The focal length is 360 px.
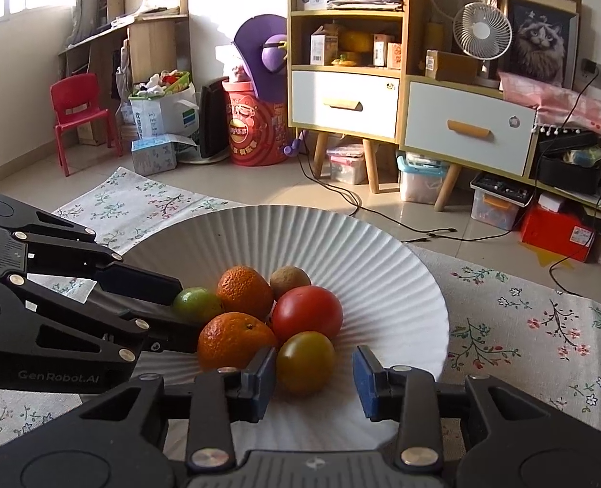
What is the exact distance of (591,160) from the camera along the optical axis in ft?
2.15

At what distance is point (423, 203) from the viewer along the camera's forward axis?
108.4cm

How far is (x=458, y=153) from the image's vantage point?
89.8 centimetres

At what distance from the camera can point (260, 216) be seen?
26.9 centimetres

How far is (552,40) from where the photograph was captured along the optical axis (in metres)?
0.75

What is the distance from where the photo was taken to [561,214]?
792mm

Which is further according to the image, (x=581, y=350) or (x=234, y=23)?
(x=234, y=23)

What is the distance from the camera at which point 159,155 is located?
1353 mm

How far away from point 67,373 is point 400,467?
109 mm

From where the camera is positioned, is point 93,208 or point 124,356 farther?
point 93,208

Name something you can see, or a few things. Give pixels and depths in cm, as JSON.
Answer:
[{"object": "floral tablecloth", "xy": [555, 343], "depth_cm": 19.0}, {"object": "yellow-green tomato", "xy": [305, 361], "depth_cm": 15.6}]

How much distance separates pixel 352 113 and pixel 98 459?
1084mm

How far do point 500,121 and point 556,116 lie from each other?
160mm

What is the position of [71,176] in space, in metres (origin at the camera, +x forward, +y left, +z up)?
(1.472, 1.132, 0.354)

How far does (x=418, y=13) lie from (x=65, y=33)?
2221mm

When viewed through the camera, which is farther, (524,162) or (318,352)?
(524,162)

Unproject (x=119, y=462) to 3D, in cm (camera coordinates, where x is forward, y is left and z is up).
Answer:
(4.6, 3.1, -3.6)

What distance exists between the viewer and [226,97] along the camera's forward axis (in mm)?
1281
